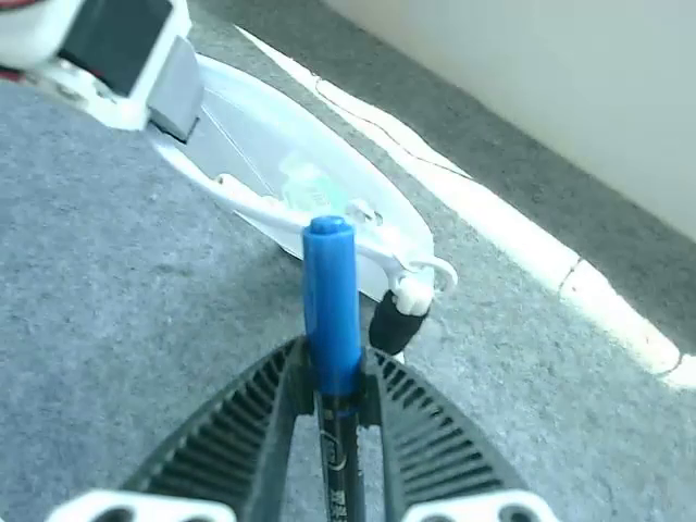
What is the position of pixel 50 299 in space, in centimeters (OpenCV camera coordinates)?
(-21.2, 2.6, 33.6)

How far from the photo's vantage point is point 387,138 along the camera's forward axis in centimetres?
47.3

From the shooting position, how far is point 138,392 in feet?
1.00

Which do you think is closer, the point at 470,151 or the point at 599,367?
the point at 599,367

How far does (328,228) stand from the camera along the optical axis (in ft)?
0.38

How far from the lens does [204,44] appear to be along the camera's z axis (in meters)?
0.54

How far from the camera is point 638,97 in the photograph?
40.3 cm

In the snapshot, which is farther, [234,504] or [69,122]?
[69,122]

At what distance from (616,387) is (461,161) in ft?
0.77

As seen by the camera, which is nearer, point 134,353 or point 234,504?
point 234,504

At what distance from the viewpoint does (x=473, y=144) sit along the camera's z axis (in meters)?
0.48

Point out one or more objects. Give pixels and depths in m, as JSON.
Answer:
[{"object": "marker", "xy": [328, 295], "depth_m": 0.116}]

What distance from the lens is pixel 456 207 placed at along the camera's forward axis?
428mm

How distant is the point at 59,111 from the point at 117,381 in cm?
28.3

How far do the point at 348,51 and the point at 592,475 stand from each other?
18.64 inches

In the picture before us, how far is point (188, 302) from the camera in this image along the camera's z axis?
0.34 metres

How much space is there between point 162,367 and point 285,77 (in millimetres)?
332

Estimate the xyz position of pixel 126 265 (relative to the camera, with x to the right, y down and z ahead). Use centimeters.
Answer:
(-17.0, 0.3, 35.8)
